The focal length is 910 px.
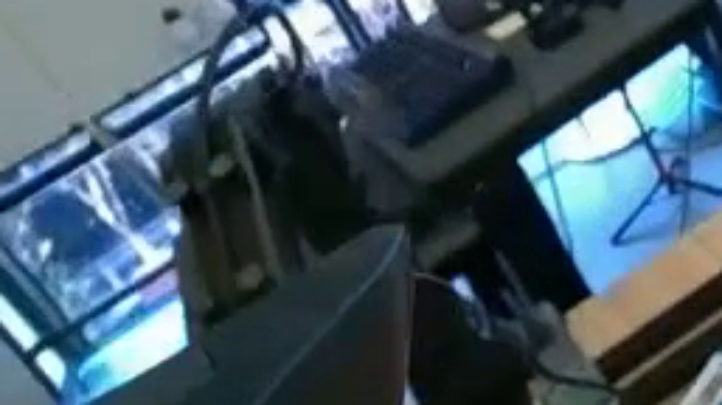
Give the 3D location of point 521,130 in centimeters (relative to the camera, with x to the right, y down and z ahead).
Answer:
(18.1, -8.0, 101.4)

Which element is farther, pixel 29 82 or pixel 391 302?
pixel 29 82

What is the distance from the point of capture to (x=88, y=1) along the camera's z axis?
3.143 metres

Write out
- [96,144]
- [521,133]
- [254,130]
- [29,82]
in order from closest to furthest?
[254,130]
[521,133]
[29,82]
[96,144]

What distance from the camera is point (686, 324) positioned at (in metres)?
0.766

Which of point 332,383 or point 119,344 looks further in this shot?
point 119,344

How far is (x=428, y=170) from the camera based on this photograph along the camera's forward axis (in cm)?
102.4

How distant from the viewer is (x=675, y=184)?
270.1 centimetres

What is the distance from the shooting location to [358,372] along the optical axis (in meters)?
0.087

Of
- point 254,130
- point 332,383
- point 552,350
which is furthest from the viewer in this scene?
point 552,350

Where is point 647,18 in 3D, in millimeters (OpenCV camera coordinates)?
(351, -226, 1069)

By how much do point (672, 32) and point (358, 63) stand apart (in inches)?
21.26

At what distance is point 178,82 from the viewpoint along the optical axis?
338.3 cm

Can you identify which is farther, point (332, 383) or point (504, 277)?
point (504, 277)

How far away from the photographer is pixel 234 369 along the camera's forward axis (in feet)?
0.244

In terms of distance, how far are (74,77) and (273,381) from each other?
3277 millimetres

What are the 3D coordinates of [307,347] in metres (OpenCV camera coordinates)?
(-0.004, 0.011, 0.077)

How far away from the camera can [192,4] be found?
10.489 ft

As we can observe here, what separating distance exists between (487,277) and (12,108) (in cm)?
250.1

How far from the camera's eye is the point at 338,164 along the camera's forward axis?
0.534 meters

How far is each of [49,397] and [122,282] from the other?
0.467 meters

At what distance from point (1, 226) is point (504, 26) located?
2636 mm

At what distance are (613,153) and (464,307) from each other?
2549 mm
